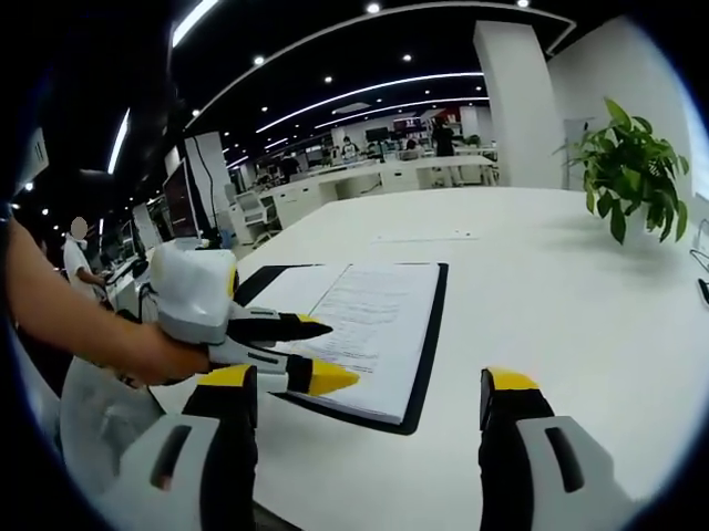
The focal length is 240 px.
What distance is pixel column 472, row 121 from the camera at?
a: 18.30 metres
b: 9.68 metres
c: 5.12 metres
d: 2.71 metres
c
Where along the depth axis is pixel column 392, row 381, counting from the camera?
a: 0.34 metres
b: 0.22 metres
b
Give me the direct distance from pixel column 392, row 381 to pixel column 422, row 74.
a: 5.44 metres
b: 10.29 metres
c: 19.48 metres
a
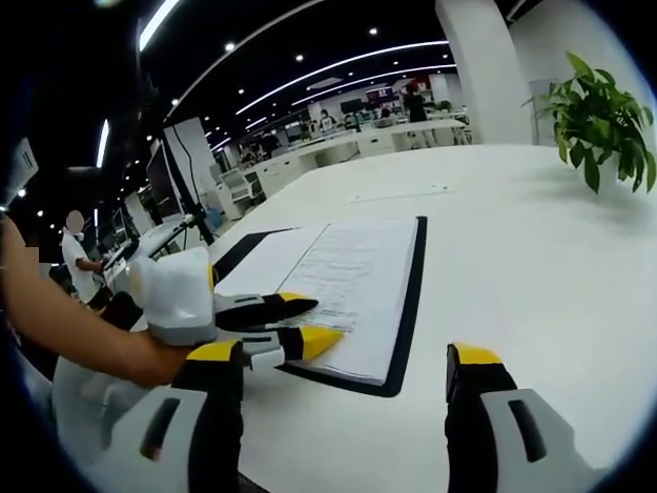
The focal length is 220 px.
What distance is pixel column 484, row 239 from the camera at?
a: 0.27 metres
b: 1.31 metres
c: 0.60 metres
a
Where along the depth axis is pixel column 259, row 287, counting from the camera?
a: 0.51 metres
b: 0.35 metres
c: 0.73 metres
b
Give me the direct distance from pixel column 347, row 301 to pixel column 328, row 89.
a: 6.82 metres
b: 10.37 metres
a
